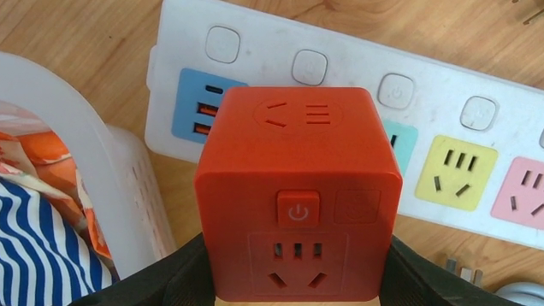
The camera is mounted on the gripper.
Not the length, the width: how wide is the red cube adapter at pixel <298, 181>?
Roughly 0.056 meters.
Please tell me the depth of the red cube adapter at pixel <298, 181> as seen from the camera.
Roughly 0.099 meters.
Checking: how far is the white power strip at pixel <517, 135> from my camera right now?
Roughly 0.179 meters.
